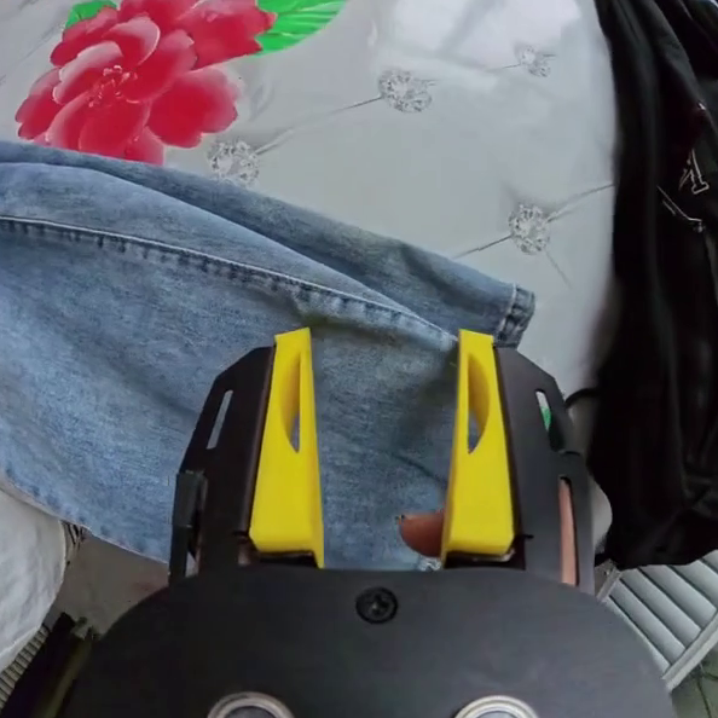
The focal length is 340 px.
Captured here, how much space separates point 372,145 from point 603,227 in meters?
0.20

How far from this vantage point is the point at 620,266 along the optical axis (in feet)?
0.72

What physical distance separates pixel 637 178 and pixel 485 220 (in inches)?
5.78

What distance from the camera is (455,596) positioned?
0.150ft

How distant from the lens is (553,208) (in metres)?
0.21

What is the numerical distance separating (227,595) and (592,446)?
0.985 ft

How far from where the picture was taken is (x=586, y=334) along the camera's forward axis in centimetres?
23.1

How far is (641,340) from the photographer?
186 millimetres

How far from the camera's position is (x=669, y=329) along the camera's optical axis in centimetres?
17.2

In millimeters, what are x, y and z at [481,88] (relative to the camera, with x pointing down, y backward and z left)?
(-197, -190, -90)

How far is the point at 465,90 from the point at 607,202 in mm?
147

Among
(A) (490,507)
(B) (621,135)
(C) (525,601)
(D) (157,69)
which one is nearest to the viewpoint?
(C) (525,601)

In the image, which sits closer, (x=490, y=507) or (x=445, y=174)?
(x=490, y=507)

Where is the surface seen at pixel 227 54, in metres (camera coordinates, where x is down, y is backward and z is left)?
(-0.208, -0.166, 0.092)

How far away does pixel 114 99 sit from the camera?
0.16 m

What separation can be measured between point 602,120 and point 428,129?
0.18m

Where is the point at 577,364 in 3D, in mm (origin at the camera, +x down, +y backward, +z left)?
(6, -233, -171)

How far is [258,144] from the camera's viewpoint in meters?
0.18

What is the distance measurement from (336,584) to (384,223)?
19.4cm

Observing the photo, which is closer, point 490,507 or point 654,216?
point 490,507

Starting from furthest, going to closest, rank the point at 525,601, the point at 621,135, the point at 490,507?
the point at 621,135 > the point at 490,507 > the point at 525,601

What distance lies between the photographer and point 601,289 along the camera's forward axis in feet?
0.74
